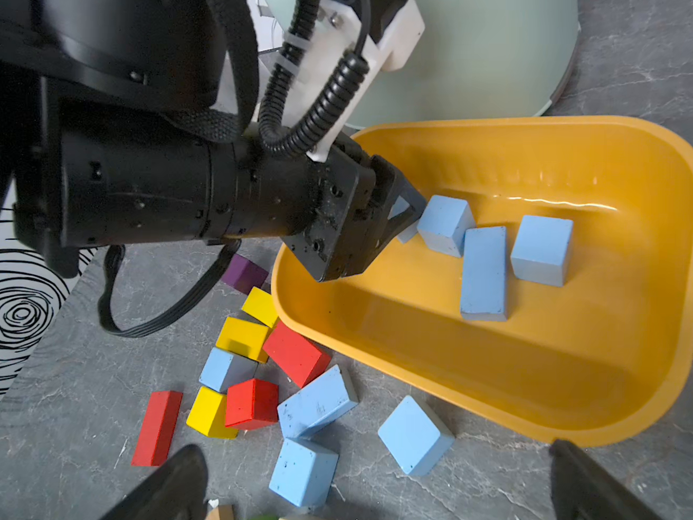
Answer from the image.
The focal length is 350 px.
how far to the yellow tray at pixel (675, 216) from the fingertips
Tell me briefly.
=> My estimate: 18.9 centimetres.
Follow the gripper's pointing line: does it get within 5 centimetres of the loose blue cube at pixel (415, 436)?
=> No.
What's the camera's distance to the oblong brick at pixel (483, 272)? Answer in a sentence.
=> The camera is 24.1 centimetres from the oblong brick at pixel (483, 272).
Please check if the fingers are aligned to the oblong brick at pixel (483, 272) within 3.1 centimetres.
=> No.
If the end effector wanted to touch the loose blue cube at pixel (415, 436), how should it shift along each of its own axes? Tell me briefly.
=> Move 2.1 centimetres right, 9.1 centimetres down and 7.9 centimetres forward.
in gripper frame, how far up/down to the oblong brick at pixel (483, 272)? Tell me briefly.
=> The gripper should go 2.8 centimetres down.
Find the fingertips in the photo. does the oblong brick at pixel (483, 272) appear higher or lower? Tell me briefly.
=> In the photo, the oblong brick at pixel (483, 272) appears higher than the fingertips.
